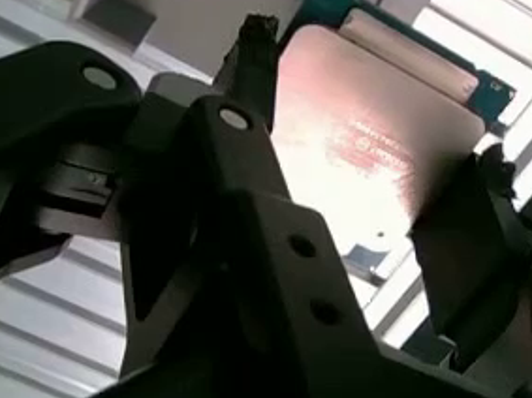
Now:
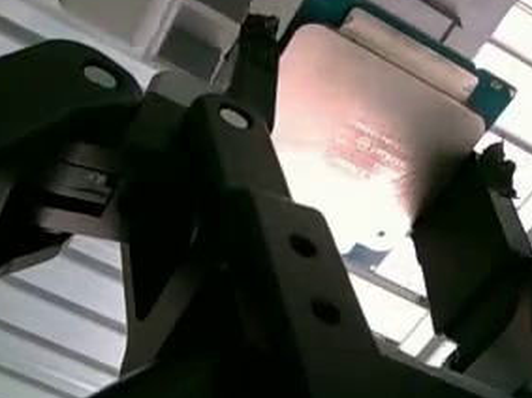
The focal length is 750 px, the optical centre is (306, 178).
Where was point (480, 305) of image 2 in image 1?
on the gripper
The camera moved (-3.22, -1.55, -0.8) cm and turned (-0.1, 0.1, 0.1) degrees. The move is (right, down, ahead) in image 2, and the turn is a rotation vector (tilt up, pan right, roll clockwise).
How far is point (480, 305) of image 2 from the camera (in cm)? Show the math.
In image 1: it moves with the camera, so can't triangulate
Depth: about 12.7 cm
